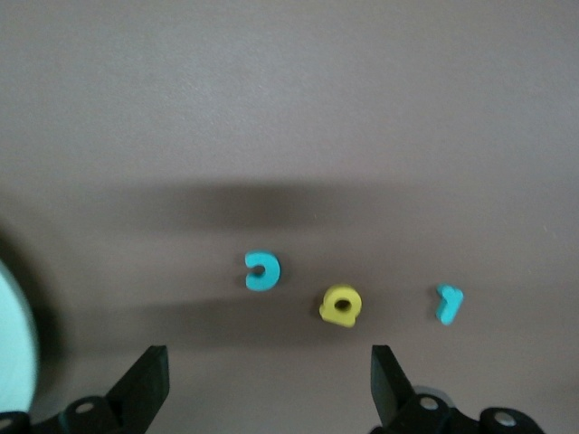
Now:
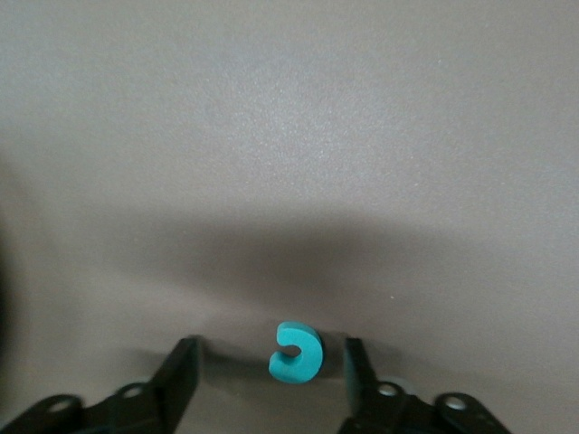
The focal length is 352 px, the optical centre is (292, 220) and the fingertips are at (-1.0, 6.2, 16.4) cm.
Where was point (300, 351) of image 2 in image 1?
[264, 268]
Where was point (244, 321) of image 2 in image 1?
[221, 254]
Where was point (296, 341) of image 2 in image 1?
[260, 262]
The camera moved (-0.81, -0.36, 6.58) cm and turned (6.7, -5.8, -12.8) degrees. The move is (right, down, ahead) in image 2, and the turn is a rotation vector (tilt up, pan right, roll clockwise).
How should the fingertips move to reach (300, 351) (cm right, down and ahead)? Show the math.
In image 1: (264, 268)
Lens distortion: small
Without the rotation = (264, 268) rotated by (-6.7, 5.8, 12.8) degrees = (284, 307)
Parallax in y = 307 − 351 = -44 px
Pixels from centre = 307 − 220 = 87 px
Depth = (focal length × move down − pixels from centre × move ahead) ÷ parallax = (352 × (-0.36) − 87 × 6.58) ÷ (-44) = (-126.72 − 572.46) ÷ (-44) = -699.18 ÷ (-44) = 15.9 cm
Right of the camera = (x − centre x) × depth ÷ focal length = (300 − 292) × 15.9 ÷ 352 = 0.4 cm
Down from the camera = (y − centre y) × depth ÷ focal length = (351 − 220) × 15.9 ÷ 352 = 5.9 cm
Offset = (right, down, depth) − fingertips = (0.4, 5.9, 15.9) − (-1.0, 6.2, 16.4) = (1.4, -0.3, -0.5) cm
Between the fingers? yes
